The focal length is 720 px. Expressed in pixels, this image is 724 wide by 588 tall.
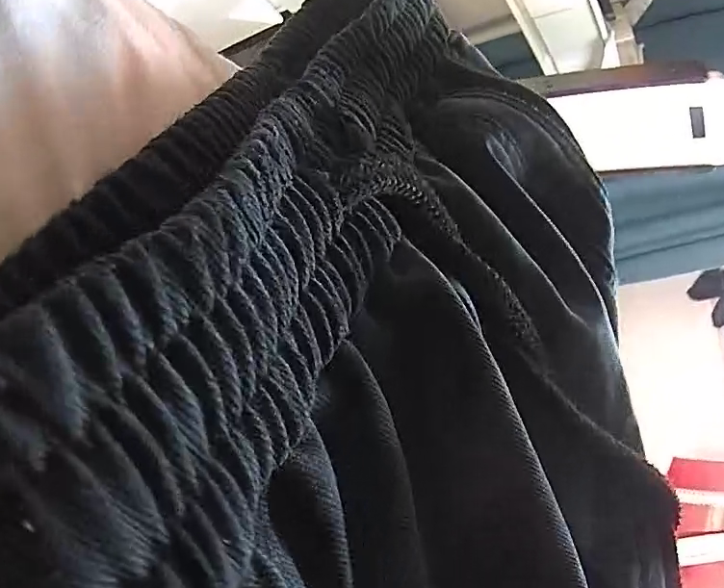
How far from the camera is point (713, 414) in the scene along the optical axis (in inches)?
63.96

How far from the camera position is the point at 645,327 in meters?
1.72

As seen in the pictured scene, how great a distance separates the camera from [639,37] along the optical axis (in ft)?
5.96

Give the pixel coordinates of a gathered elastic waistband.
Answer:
[168,353]

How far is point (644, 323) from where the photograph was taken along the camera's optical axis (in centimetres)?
172.5

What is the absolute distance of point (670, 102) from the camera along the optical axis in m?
1.15

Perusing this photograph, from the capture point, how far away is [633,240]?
1.69 m

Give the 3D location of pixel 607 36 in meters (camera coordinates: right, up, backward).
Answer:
(0.494, 0.538, -1.336)

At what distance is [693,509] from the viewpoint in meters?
1.22

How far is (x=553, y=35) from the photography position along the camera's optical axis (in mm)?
1335
